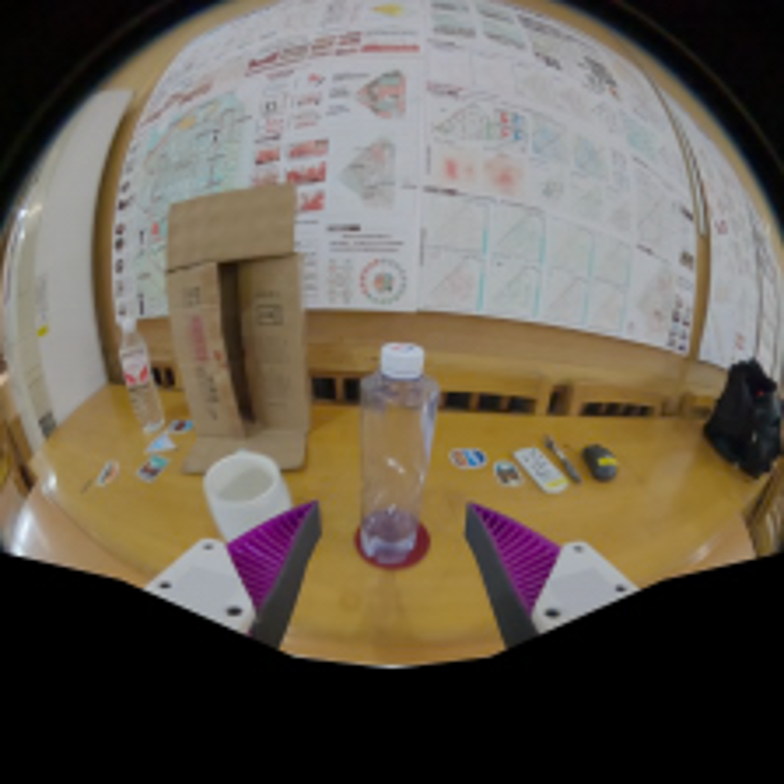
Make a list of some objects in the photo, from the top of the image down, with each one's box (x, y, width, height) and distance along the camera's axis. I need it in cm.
- cardboard box: [168, 186, 144, 286]; 46.3 cm
- clear plastic bottle: [119, 318, 45, 116]; 43.8 cm
- clear plastic bottle: [360, 343, 81, 221]; 21.8 cm
- sticker: [147, 434, 28, 18]; 44.5 cm
- black computer mouse: [581, 444, 35, 39]; 42.6 cm
- sticker: [448, 448, 38, 21]; 48.6 cm
- white cup: [203, 452, 87, 90]; 31.5 cm
- sticker: [136, 455, 32, 28]; 36.7 cm
- sticker: [494, 462, 28, 24]; 44.9 cm
- red round coaster: [354, 525, 76, 45]; 32.1 cm

